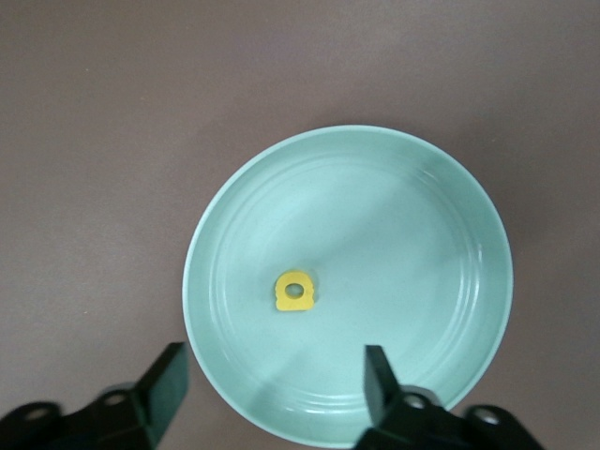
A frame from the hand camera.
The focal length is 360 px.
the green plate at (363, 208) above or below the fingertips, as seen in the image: Above.
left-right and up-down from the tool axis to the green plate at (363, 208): Right: 5.0 centimeters; up: 6.3 centimeters.
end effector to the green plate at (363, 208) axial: 7.3 centimeters.
